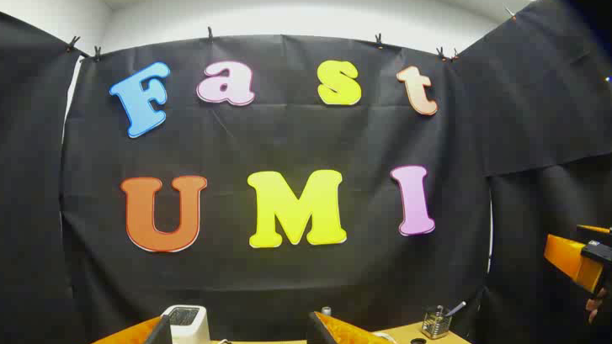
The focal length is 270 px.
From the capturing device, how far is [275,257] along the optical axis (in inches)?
34.60

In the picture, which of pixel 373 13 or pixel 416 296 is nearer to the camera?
pixel 416 296

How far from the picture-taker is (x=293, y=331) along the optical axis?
0.803 meters

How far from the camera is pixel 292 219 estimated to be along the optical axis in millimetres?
930

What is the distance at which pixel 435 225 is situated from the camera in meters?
0.981

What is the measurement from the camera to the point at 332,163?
3.342 ft

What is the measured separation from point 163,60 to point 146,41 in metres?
0.532

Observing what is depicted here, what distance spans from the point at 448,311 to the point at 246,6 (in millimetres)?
2064

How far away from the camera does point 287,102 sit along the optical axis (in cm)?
105.1

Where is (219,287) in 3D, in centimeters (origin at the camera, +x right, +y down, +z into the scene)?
(-28.3, 44.8, 80.5)

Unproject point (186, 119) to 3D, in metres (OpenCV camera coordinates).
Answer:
(-0.444, -0.242, 0.940)

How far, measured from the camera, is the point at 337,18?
4.600 ft

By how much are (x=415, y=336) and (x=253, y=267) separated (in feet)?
2.062

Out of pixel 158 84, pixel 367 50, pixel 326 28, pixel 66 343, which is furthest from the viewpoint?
pixel 326 28

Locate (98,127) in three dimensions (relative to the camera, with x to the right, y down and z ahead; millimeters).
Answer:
(-806, -236, 833)

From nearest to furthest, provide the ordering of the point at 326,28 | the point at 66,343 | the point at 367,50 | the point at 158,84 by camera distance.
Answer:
the point at 66,343
the point at 158,84
the point at 367,50
the point at 326,28

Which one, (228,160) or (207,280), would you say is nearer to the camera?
(207,280)

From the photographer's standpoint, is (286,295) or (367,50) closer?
(286,295)

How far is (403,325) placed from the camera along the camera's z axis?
84.5cm

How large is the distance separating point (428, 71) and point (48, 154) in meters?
1.761

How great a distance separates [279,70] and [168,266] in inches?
38.57

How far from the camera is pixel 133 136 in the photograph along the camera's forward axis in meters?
0.869

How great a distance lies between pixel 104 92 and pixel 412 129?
1.324 m
